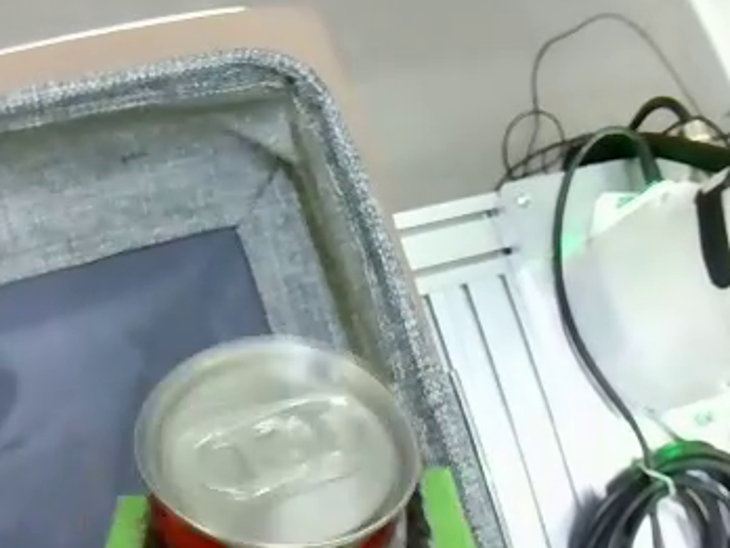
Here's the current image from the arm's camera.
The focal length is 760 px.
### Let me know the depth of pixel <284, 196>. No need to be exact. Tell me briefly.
Close to 0.32 metres.

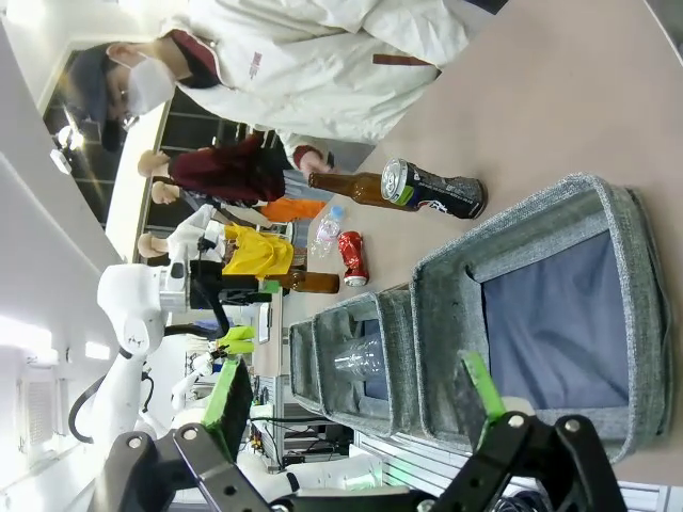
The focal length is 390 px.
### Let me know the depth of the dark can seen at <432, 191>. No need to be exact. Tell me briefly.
Close to 0.46 metres.

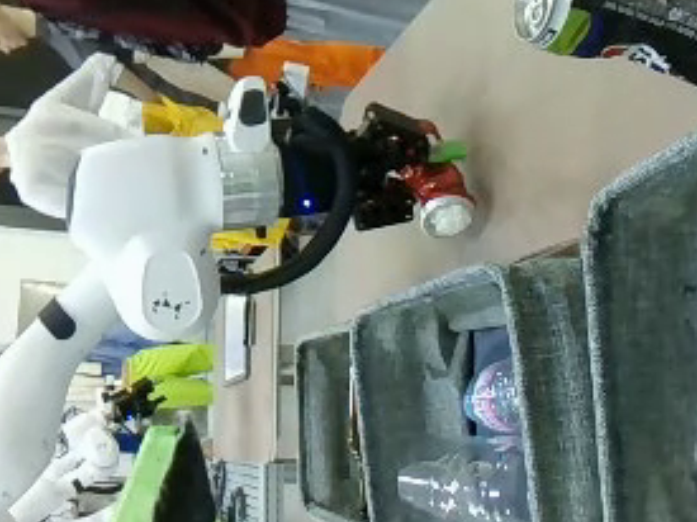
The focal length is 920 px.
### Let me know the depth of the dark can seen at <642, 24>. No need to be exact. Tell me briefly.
Close to 0.45 metres.

